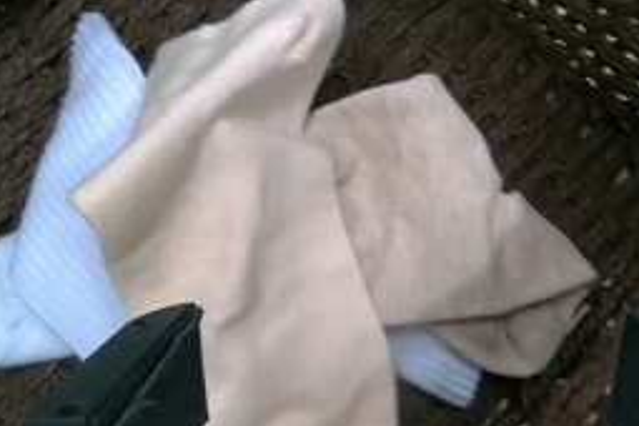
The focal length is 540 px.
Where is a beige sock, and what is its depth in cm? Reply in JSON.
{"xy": [474, 269], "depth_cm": 18.2}
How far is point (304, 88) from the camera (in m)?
0.17
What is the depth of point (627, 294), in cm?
21.1
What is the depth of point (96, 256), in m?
0.17
